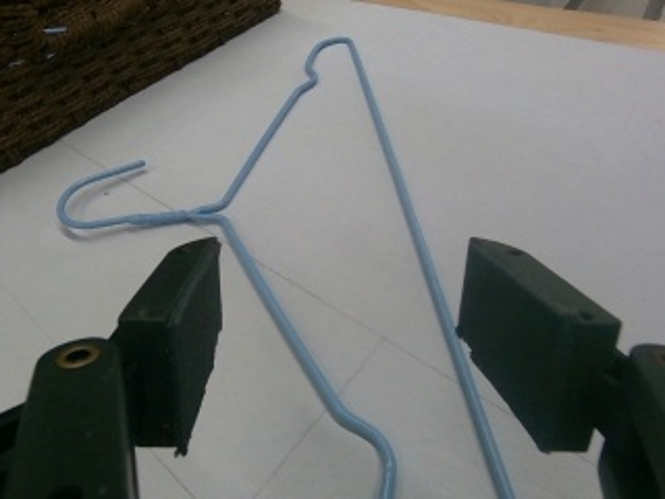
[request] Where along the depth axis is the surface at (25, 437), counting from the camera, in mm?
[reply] Around 50 mm.
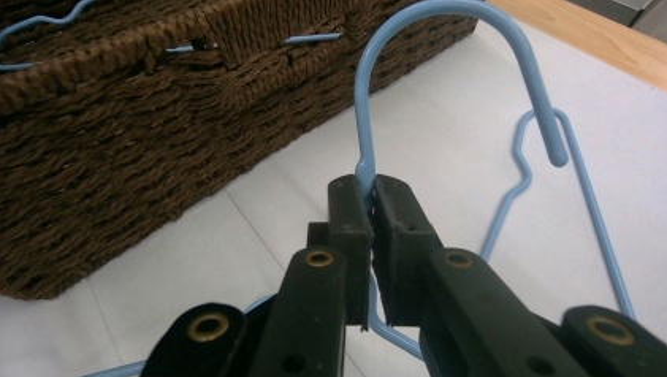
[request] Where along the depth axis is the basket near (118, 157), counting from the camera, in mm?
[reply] Around 161 mm.
